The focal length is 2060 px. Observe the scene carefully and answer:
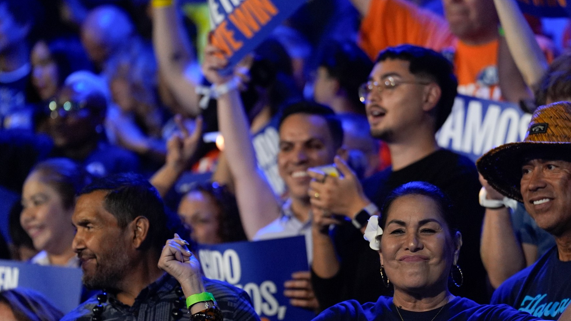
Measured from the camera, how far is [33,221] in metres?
10.4

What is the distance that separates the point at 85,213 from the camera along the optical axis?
7253 millimetres

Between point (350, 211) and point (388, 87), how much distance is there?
113 cm

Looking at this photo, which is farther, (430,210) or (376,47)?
(376,47)

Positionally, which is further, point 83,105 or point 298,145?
point 83,105

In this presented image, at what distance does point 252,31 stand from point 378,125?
4.51ft

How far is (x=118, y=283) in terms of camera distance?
7.12 m

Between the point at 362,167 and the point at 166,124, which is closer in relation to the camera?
the point at 362,167

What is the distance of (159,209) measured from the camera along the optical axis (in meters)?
7.46

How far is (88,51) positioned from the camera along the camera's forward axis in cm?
1724

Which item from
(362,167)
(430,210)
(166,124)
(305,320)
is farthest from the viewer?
(166,124)

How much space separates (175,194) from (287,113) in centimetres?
178

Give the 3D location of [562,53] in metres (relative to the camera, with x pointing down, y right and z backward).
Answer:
(-0.51, 1.32, -9.81)

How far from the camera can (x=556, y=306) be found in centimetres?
619

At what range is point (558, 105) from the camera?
651cm

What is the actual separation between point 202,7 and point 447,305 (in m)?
11.0

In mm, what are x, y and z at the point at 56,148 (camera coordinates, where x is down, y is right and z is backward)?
(-74, -1403, -12640)

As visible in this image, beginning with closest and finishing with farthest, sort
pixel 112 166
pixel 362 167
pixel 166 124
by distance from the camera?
pixel 362 167
pixel 112 166
pixel 166 124

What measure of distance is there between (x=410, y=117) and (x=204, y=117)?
365 centimetres

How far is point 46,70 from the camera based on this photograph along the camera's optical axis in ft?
49.9

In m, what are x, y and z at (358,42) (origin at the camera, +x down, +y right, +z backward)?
(-0.71, 0.44, -12.36)

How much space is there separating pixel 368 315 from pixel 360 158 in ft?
13.7

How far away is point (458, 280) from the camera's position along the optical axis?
6700mm
